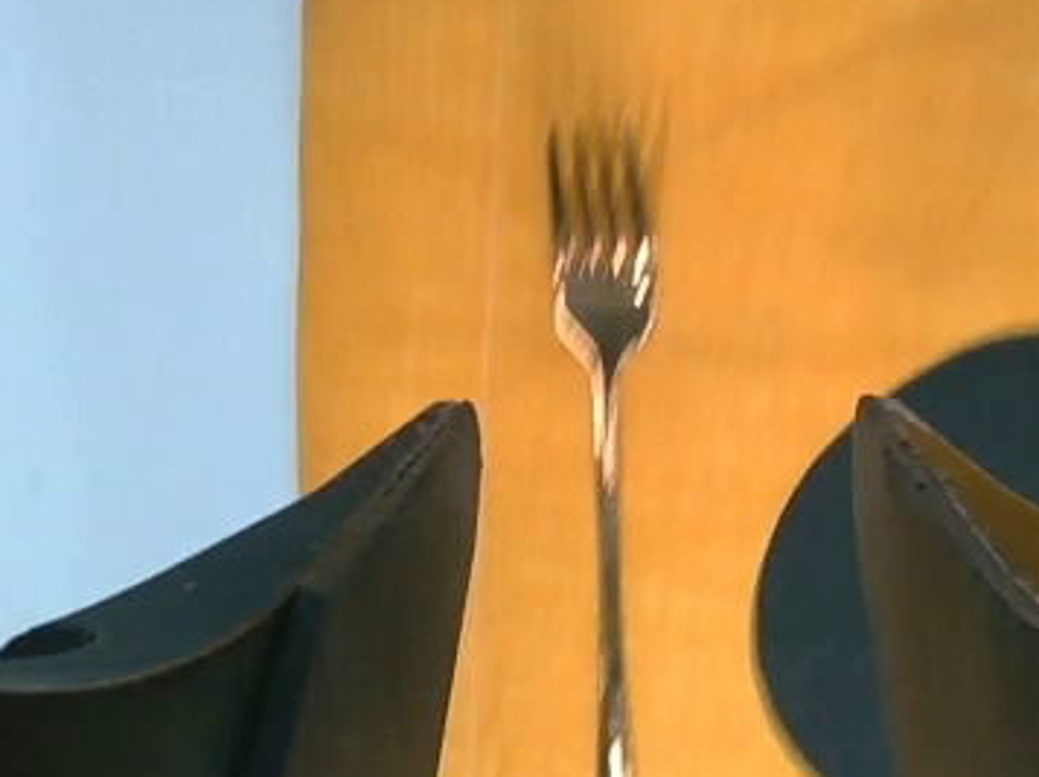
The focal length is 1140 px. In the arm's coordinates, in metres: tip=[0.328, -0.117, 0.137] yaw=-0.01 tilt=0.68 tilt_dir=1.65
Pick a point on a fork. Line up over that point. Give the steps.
Fork: pixel (603, 280)
Going straight down, the gripper lands at: (708, 267)
Error right in the image ≈ -0.025 m
Error up in the image ≈ -0.003 m
Image right, in the arm's axes = (cos(yaw), sin(yaw)) = (cos(-0.01), sin(-0.01)) = (1.000, -0.010)
Image up, in the arm's axes = (-sin(yaw), cos(yaw)) = (0.010, 1.000)
Move = error right × image right + error up × image up = -0.025 × (1.000, -0.010) + (-0.003) × (0.010, 1.000) = (-0.025, -0.003) m
Target = tip + move = (0.328, -0.117) + (-0.025, -0.003) = (0.303, -0.120) m
Distance to move = √((-0.025)² + (-0.003)²) = 0.025 m
Lined up to begin with (within 0.02 m)? 0.025 ≥ 0.02, so no
